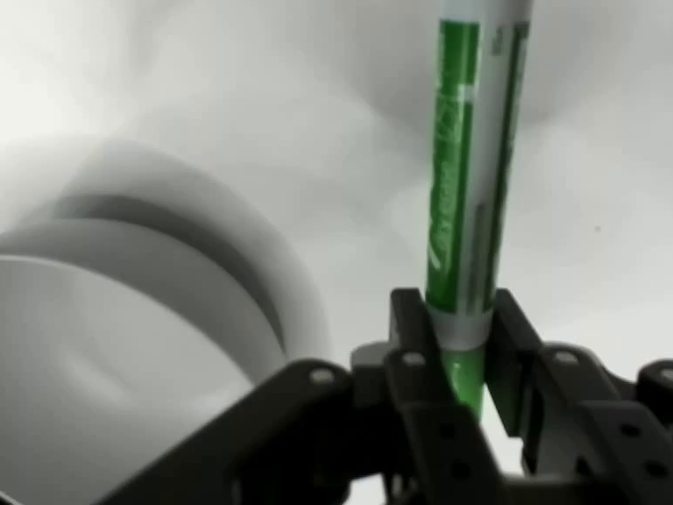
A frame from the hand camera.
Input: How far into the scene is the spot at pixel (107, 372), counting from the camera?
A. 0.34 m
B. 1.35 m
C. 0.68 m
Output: A
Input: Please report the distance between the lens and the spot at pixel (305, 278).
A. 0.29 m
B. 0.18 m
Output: A
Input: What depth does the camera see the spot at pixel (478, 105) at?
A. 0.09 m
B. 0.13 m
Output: B
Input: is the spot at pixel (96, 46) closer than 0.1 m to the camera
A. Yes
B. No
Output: B
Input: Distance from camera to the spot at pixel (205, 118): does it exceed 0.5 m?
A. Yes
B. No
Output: B
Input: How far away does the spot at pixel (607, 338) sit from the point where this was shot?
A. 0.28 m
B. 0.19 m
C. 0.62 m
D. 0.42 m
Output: A
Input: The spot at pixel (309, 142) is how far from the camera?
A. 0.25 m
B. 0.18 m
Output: A
